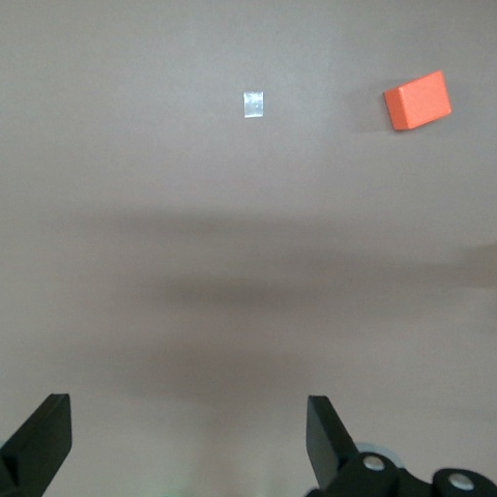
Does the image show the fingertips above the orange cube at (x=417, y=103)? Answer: no
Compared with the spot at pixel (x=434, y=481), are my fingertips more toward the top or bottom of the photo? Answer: top
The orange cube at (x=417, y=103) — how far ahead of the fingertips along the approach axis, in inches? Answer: 12.2 in
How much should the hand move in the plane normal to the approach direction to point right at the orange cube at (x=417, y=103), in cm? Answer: right: 24.0 cm; up: 20.7 cm
